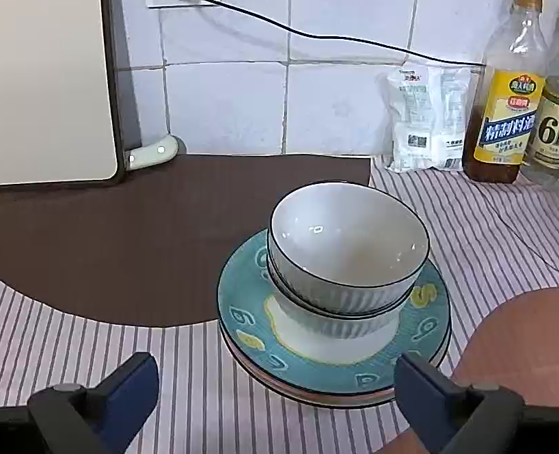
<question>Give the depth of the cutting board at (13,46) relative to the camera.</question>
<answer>51.7 cm</answer>
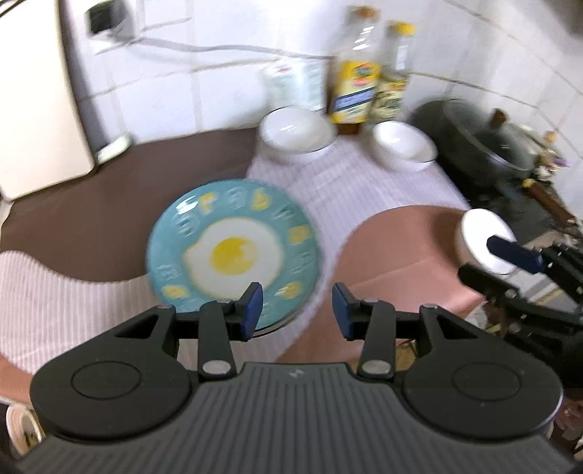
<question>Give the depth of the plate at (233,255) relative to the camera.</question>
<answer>32.2 cm</answer>
